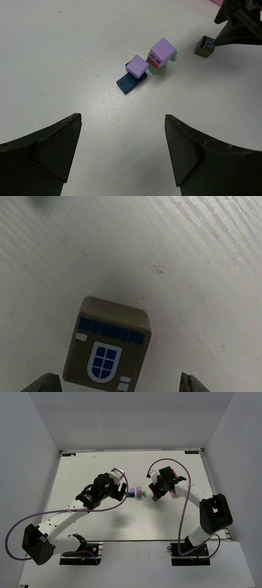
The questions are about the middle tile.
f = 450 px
**Question:** Would the dark grey block at (107, 346) make it through a 1.3 centimetres-wide passage? Reply YES or NO.
**Answer:** NO

**Question:** Can you tell how far the dark grey block at (107, 346) is from the camera?
**Answer:** 17.4 centimetres

